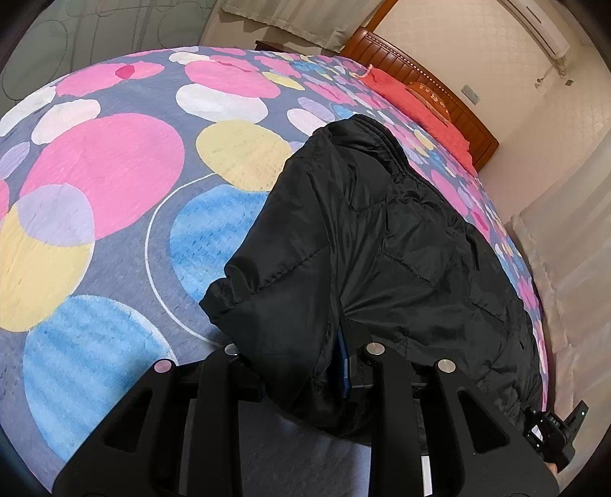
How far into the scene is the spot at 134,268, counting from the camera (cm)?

10.3 centimeters

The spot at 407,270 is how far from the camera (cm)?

16.5 centimeters

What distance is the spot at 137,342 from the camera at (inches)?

3.4 inches

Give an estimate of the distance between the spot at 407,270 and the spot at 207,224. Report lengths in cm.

14.5 centimeters

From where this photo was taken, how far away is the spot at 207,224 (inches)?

5.6 inches

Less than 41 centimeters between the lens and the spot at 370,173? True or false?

true

